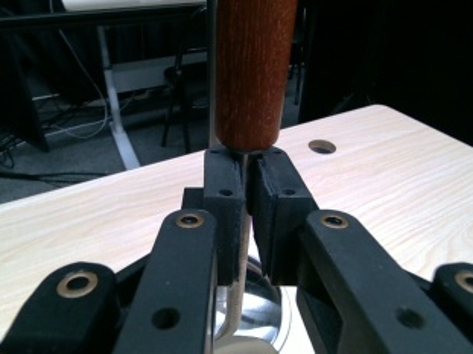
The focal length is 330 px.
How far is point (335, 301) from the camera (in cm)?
6.2
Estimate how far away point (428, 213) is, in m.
0.468
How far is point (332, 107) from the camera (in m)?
1.712
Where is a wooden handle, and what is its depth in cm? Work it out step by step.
Location: (256, 64)
Endpoints: (216, 70), (286, 70)
Size in the image = 286 - 216 = 70 px
True size ≈ 1.9 cm
Distance from the camera = focal length · true size / size in the image = 330 · 1.9 / 70 = 9.0 cm
